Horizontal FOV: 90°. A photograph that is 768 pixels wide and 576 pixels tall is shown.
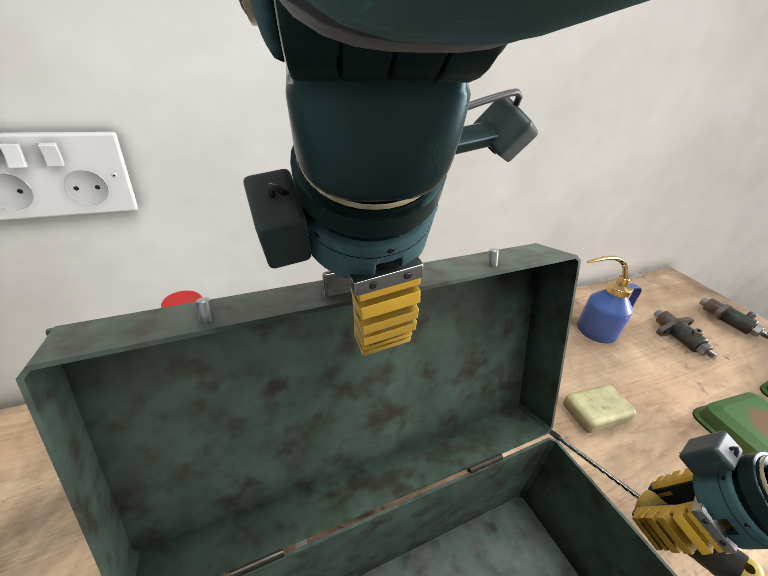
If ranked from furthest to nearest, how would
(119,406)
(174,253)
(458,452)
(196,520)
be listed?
(174,253)
(458,452)
(196,520)
(119,406)

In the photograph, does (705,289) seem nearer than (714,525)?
No

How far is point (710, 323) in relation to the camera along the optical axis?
83.3 cm

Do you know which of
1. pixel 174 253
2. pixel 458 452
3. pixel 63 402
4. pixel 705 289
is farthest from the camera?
pixel 705 289

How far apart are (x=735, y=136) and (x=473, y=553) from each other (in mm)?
985

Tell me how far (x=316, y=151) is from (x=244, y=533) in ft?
1.059

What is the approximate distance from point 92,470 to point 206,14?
41.1 centimetres

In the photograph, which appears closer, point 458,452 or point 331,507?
point 331,507

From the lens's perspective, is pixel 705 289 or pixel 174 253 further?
pixel 705 289

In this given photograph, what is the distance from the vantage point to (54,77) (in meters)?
0.364

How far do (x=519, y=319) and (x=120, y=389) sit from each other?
35.5 cm

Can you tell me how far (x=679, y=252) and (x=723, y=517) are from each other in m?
0.890

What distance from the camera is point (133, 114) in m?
0.403

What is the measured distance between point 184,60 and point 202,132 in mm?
70

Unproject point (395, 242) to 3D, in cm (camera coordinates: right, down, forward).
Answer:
(0.5, -2.1, 17.5)

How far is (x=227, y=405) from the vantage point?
0.976 feet

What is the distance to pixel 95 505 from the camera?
9.87 inches

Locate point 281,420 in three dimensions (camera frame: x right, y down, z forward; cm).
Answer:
(-8.6, 11.1, 32.3)

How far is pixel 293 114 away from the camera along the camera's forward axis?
0.407 feet

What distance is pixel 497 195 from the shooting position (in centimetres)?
66.0

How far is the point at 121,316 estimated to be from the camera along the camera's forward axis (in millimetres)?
246

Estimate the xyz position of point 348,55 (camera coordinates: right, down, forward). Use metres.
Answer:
(-0.009, -0.058, 0.097)

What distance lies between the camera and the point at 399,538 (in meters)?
0.387
